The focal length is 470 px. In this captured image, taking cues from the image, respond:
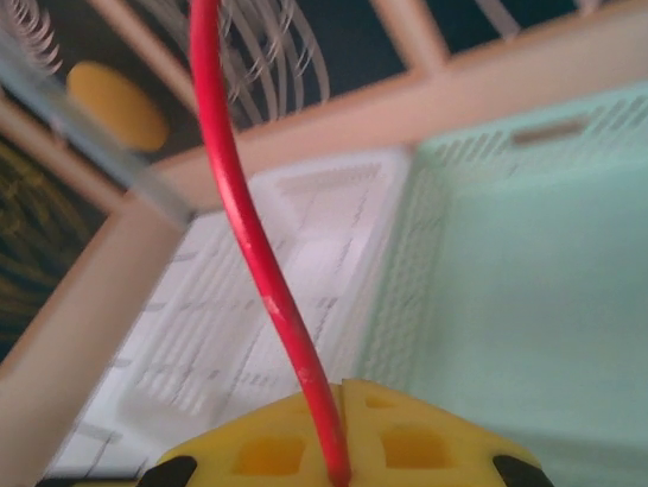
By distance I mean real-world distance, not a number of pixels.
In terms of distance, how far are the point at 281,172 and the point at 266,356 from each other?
0.738 feet

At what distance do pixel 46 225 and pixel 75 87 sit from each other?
232 mm

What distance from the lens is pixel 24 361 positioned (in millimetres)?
733

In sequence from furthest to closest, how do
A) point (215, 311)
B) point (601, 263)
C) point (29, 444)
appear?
point (29, 444), point (215, 311), point (601, 263)

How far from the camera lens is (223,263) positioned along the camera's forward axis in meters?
0.74

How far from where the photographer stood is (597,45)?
1.456ft

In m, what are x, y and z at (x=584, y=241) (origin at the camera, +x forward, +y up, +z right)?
(0.409, 0.002, 0.231)

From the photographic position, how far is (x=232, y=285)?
0.69m

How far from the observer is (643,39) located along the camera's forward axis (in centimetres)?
42.5

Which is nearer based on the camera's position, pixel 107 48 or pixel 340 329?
pixel 340 329

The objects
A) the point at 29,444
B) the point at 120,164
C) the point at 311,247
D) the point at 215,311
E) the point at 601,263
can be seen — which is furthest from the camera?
the point at 120,164

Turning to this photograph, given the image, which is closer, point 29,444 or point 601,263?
point 601,263

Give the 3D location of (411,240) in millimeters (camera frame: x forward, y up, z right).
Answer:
(453, 3, 84)

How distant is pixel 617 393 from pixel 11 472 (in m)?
0.81

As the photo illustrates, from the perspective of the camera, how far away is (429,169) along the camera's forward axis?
498 millimetres

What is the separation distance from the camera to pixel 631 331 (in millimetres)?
344

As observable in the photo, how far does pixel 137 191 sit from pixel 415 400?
0.91 meters

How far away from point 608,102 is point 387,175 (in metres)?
0.21

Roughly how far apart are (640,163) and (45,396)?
859 millimetres

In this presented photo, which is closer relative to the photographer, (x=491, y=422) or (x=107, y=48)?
(x=491, y=422)

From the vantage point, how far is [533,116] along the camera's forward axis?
16.84 inches

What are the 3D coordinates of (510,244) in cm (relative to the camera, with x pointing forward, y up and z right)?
(45.2, -0.1, 18.2)

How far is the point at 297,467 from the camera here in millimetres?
70
